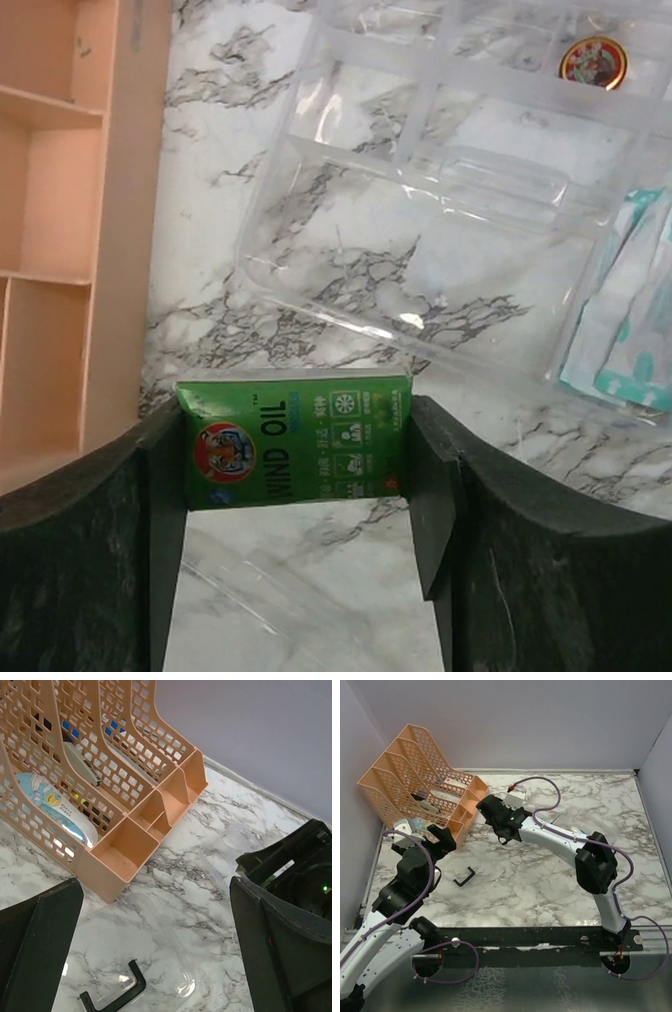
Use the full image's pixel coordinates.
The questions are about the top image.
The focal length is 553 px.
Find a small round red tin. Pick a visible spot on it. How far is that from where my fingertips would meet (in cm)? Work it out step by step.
Where the fingertips would meet: at (300, 405), depth ≈ 14.9 cm
Small round red tin: at (596, 59), depth ≈ 22.5 cm
Ahead = object depth - fingertip depth = 22.5 - 14.9 = 7.6 cm
Right of the fingertips ≈ 11.9 cm
Down from the fingertips ≈ -13.3 cm
Distance = √(ahead² + right² + down²) = √(7.6² + 11.9² + (-13.3)²) = 19.4 cm
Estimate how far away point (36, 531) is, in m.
0.063
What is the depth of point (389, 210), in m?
0.258
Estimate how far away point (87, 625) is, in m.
0.073
